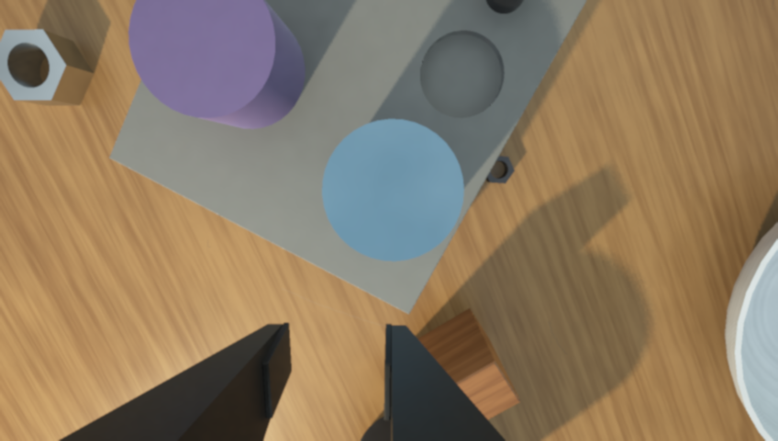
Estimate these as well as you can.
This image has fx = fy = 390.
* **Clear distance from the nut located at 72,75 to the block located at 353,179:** 6.8 centimeters
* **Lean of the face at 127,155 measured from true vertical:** 90 degrees
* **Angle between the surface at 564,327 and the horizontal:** 0 degrees
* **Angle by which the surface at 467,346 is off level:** 90 degrees
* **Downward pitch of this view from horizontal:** 82 degrees
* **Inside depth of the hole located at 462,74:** 0.5 centimeters
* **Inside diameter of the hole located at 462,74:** 3.9 centimeters
